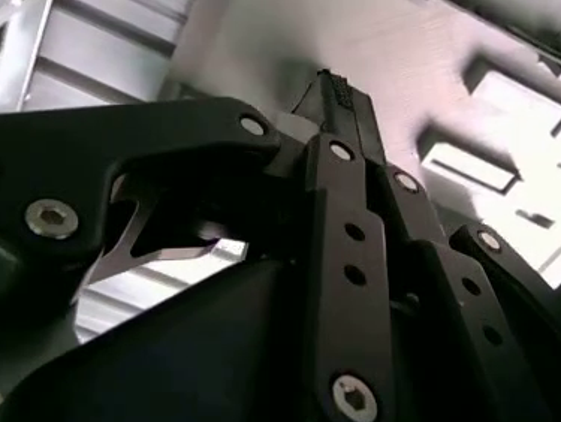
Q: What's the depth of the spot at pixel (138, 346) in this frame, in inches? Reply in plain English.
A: The depth of the spot at pixel (138, 346) is 2.8 in.
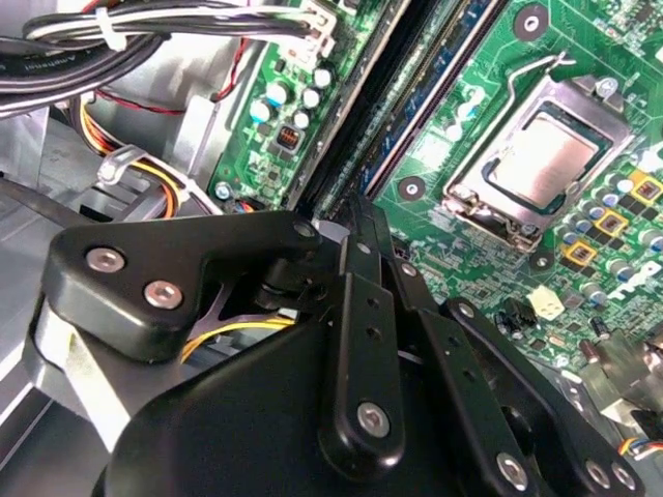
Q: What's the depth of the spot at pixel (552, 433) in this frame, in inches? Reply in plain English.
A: The depth of the spot at pixel (552, 433) is 3.6 in.
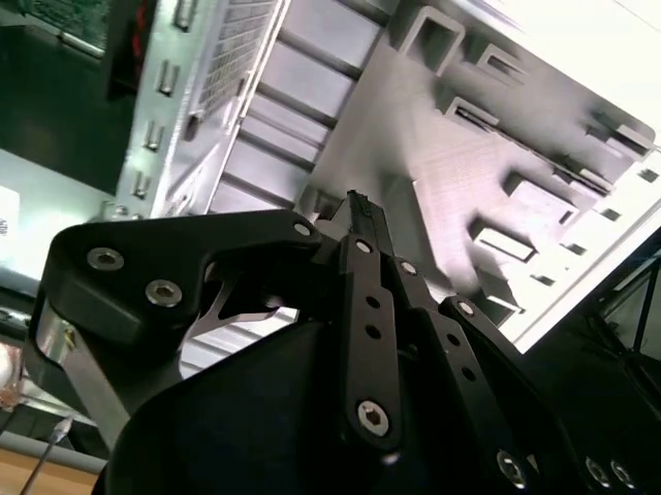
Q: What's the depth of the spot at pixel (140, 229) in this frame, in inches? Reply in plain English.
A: The depth of the spot at pixel (140, 229) is 3.5 in.
